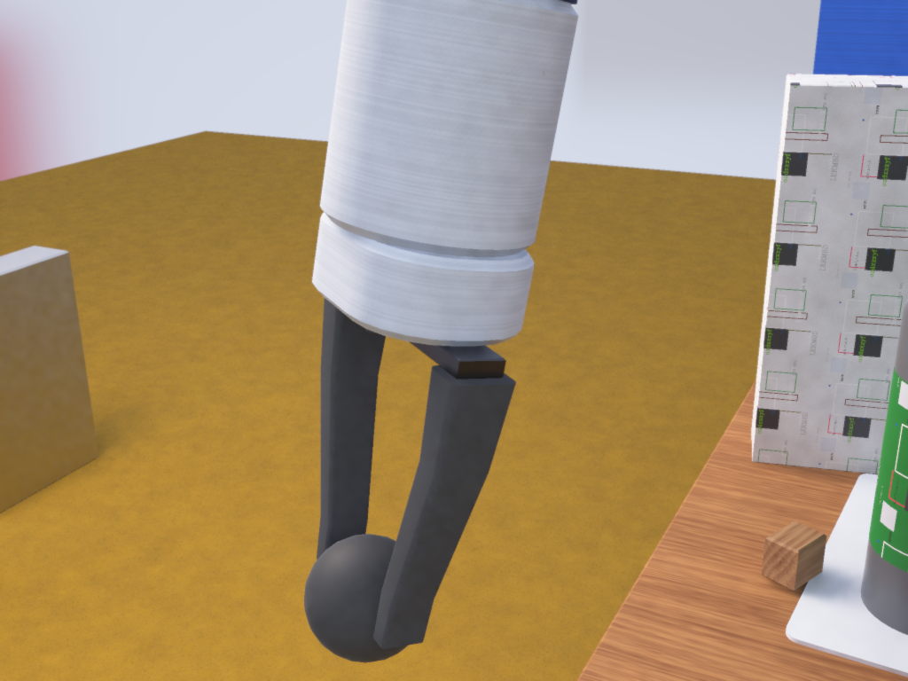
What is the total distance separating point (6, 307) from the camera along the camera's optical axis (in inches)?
82.54

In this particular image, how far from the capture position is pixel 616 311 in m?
3.288

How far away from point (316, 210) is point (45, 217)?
1.141 metres

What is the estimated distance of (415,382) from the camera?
109.46 inches

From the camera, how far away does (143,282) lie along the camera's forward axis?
361.9cm

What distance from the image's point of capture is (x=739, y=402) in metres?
2.644

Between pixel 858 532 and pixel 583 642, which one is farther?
pixel 583 642

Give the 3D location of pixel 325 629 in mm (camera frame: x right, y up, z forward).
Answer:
(-42, -94, 346)

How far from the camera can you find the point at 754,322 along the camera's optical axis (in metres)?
3.185

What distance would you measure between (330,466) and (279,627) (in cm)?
151.7

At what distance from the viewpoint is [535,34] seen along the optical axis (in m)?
0.281

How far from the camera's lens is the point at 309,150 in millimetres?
5846

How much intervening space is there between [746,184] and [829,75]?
171.18 inches

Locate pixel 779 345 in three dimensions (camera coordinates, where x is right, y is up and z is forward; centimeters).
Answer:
(24.1, -0.4, 78.2)

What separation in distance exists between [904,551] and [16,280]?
1900 mm

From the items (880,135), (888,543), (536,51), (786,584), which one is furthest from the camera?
(880,135)

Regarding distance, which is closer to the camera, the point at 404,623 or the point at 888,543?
the point at 404,623
